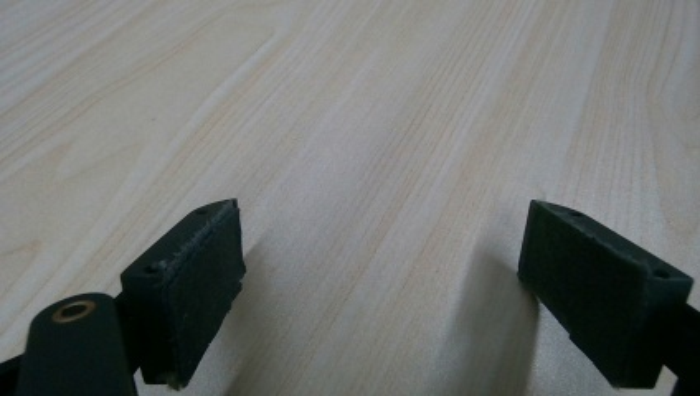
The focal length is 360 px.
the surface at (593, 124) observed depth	13 cm
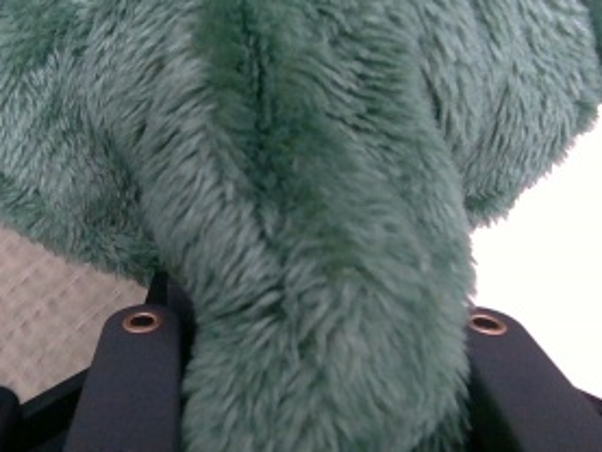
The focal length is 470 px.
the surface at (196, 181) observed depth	7 cm
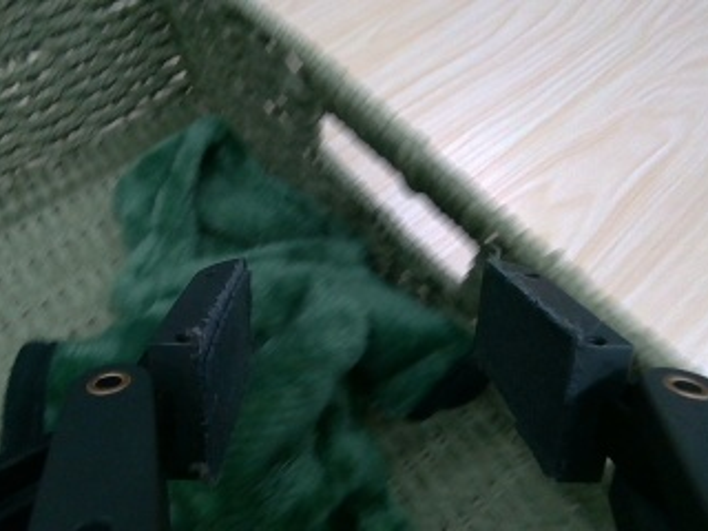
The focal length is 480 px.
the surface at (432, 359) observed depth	18 cm
